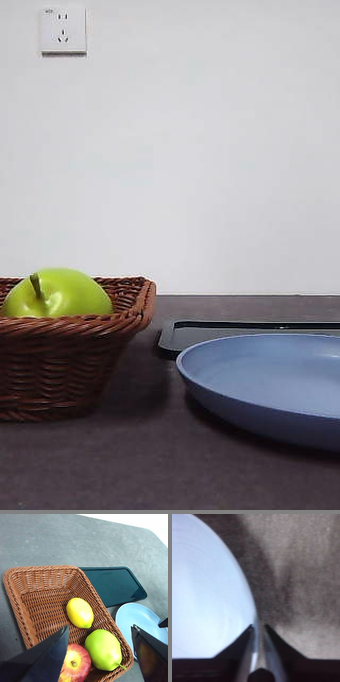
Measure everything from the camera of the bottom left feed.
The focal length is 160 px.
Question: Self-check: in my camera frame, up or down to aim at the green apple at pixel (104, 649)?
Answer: down

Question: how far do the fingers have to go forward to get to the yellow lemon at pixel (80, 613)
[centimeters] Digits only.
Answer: 20.1

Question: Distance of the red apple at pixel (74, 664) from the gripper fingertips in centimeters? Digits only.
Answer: 16.3

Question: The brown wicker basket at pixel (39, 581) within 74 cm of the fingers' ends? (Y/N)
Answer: Y

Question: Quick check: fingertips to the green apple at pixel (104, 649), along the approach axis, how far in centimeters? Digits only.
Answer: 13.5

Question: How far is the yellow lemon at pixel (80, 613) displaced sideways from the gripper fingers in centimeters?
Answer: left 4.6

